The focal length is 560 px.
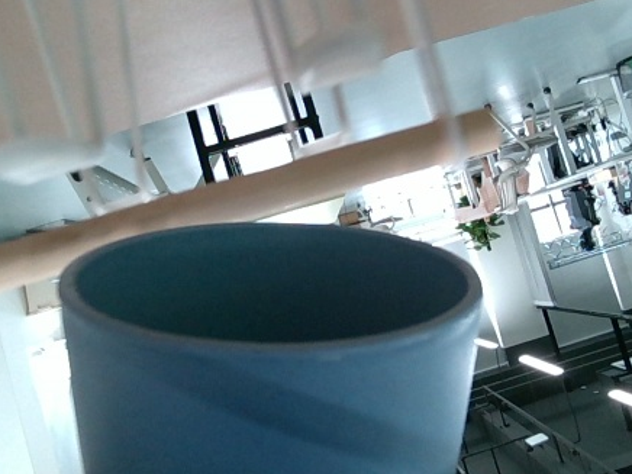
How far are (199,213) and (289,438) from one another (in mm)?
101

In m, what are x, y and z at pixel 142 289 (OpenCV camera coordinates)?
(-0.036, 0.011, 0.118)

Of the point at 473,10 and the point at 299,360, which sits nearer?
the point at 299,360

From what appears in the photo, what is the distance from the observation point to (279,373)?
70 millimetres

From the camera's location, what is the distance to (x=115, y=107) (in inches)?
19.73

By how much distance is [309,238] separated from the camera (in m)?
0.132

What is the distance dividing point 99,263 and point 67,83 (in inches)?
14.76

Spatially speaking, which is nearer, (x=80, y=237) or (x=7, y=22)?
(x=80, y=237)

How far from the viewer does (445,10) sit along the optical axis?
0.503 meters

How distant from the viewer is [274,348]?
2.76 inches

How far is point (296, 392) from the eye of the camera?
71 millimetres

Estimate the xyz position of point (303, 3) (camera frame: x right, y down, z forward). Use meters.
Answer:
(-0.009, -0.169, 0.406)

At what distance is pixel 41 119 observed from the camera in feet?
1.572

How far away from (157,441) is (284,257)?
6.3cm

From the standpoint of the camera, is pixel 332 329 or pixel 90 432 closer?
pixel 90 432

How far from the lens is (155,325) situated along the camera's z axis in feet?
0.403

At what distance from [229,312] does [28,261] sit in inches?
2.78
